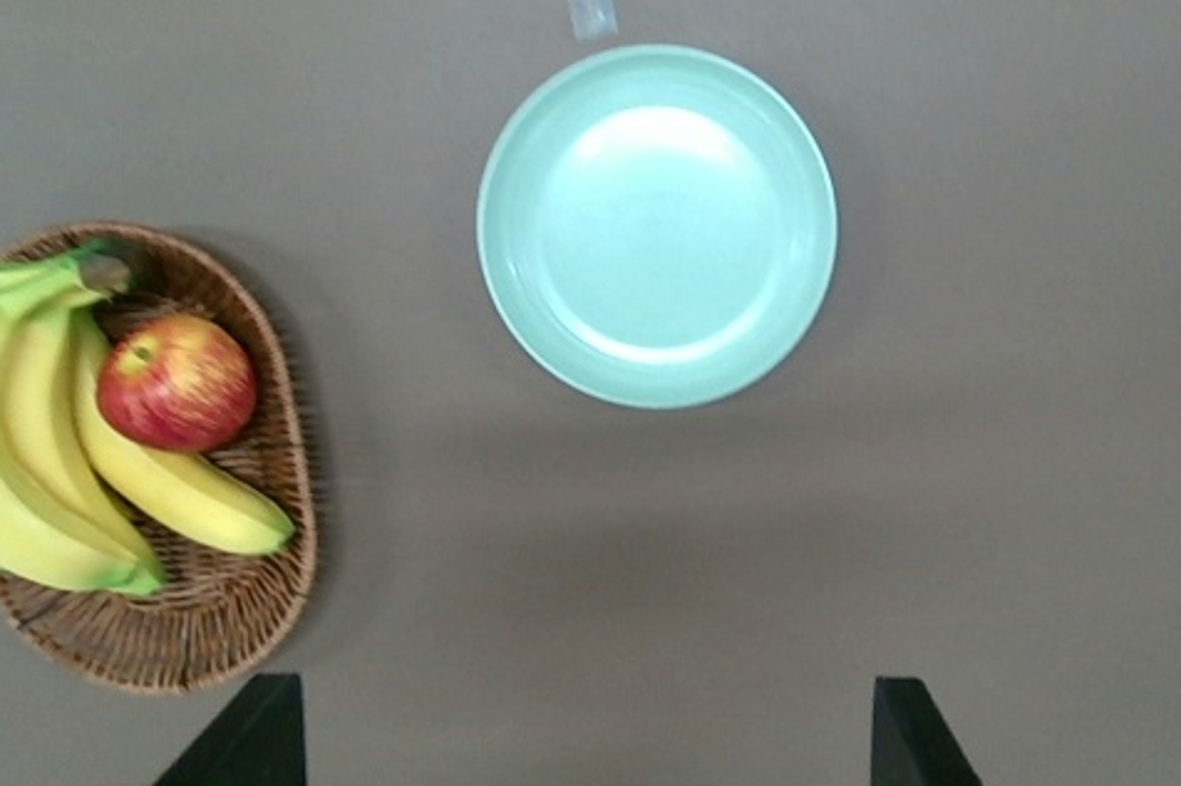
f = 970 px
Operator: Set the gripper width for the pale mint-green plate: how wide is it? Use a full sentence.
Robot: The physical width of the pale mint-green plate comes out to 7.7 in.
Operator: What's the z-distance of the brown wicker basket from the camera? Use a full sentence.
Robot: The brown wicker basket sits 22.6 in from the camera.
Operator: What's the distance between the red apple at [179, 390] and the brown wicker basket at [224, 608]? Use a full sentence.
Robot: The vector from the red apple at [179, 390] to the brown wicker basket at [224, 608] has a length of 5.9 in.
